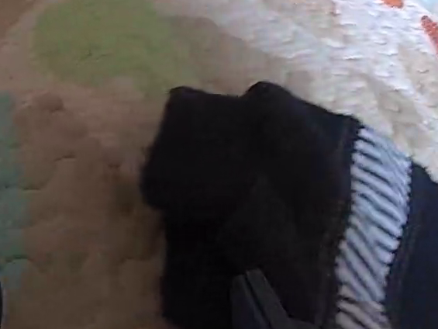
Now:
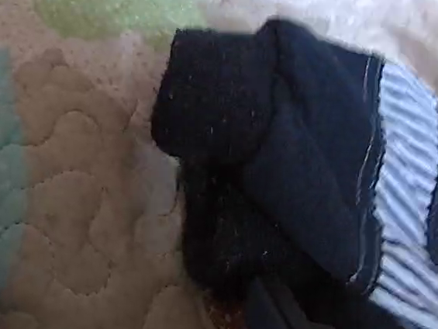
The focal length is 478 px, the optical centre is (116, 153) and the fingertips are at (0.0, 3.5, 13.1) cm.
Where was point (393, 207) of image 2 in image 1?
[354, 265]
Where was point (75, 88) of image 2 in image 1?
[71, 134]
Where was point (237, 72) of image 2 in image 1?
[221, 133]
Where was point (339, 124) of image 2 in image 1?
[310, 186]
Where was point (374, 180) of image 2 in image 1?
[338, 240]
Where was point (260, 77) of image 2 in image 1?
[242, 139]
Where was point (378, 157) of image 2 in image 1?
[344, 219]
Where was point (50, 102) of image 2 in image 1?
[48, 148]
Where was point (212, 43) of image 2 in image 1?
[201, 104]
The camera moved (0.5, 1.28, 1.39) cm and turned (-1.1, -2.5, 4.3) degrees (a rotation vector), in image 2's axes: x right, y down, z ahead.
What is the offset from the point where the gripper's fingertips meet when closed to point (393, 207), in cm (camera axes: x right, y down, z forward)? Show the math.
In image 1: (354, 265)
Lens distortion: too large to triangulate
Depth: about 14.2 cm
Right of the camera: about 9.4 cm
Down from the camera: about 1.8 cm
Offset = (right, down, depth) - fingertips = (9.4, 1.8, 14.2) - (0.0, 3.5, 13.1) = (9.4, -1.7, 1.1) cm
Between the fingers? no
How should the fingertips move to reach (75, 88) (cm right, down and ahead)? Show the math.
In image 1: (71, 134)
Lens distortion: small
Corrected for the turn = (71, 134) rotated by (1.1, 2.5, -4.3) degrees = (90, 128)
Shift in y = 128 - 88 = 40 px
Pixels from centre = 128 - 153 = -25 px
Depth = (focal length * move down - pixels from centre * move ahead) / shift = (478 * 1.28 - (-25) * 1.39) / 40 = (611.84 - (-34.75)) / 40 = 646.59 / 40 = 16.2 cm
Right of the camera = (x - centre x) * depth / focal length = (75 - 116) * 16.2 / 478 = -1.4 cm
Down from the camera = (y - centre y) * depth / focal length = (88 - 153) * 16.2 / 478 = -2.2 cm
Offset = (right, down, depth) - fingertips = (-1.4, -2.2, 16.2) - (0.0, 3.5, 13.1) = (-1.4, -5.7, 3.1) cm
Between the fingers? no
